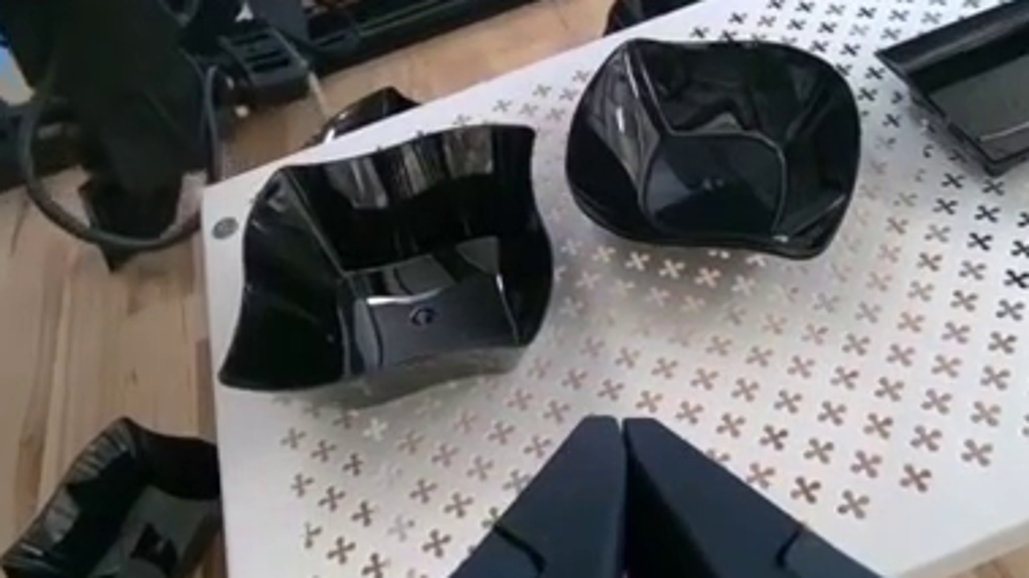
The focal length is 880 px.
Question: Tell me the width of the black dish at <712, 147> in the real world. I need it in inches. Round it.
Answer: about 3 inches

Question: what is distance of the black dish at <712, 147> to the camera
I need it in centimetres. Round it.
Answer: about 27 centimetres

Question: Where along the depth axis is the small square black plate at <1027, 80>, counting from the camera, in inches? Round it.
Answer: about 11 inches

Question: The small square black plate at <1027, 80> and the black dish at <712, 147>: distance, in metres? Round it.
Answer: about 0.10 metres

